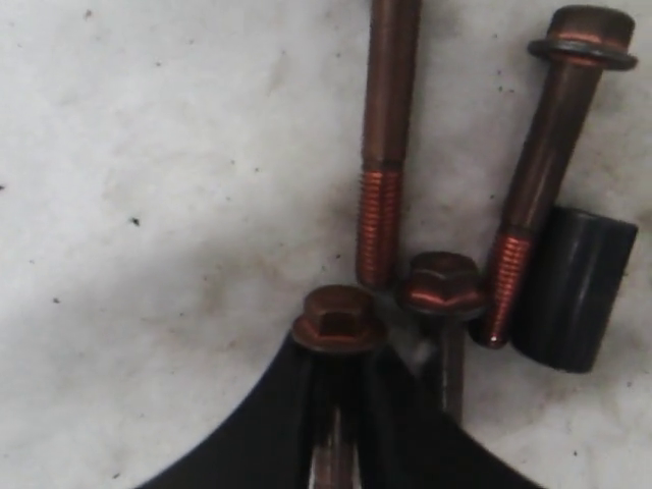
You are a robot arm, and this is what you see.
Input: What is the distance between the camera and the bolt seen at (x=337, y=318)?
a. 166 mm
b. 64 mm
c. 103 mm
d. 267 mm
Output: c.
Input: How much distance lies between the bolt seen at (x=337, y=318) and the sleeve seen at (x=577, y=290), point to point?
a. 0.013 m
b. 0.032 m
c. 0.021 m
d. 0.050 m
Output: d.
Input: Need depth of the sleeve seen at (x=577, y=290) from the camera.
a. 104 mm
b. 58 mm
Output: a.
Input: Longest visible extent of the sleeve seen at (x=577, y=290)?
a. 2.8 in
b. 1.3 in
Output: b.
